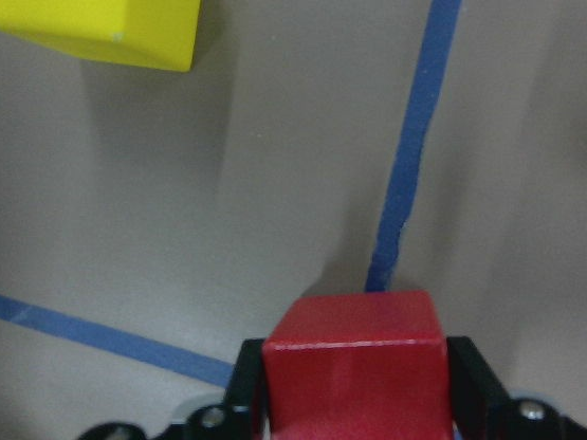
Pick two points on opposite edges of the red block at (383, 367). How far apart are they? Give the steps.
Actual size: about 4.8 cm
Endpoints: (266, 373), (447, 364)
Size in the image = sqrt((447 - 266)^2 + (373 - 364)^2) = 181 px
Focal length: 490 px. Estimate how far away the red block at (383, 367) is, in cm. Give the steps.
Depth = focal length * actual size / size in the image = 490 * 4.8 / 181 = 13.0 cm
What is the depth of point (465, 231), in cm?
17.2
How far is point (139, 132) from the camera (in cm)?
19.0
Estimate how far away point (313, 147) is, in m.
0.179
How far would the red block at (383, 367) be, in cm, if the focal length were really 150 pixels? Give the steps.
Depth = focal length * actual size / size in the image = 150 * 4.8 / 181 = 4.0 cm
